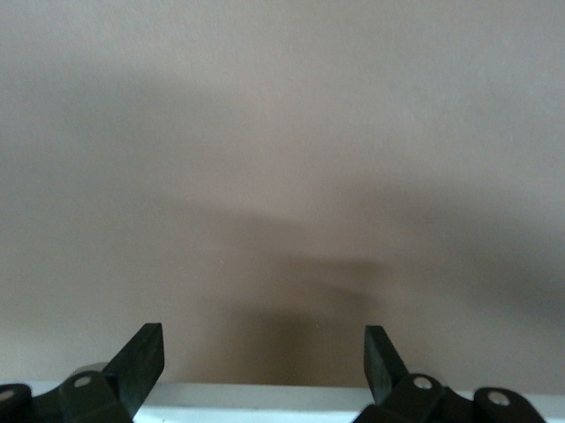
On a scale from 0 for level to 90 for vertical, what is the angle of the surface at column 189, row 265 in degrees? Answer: around 0°
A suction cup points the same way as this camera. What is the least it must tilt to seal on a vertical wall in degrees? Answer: around 72°
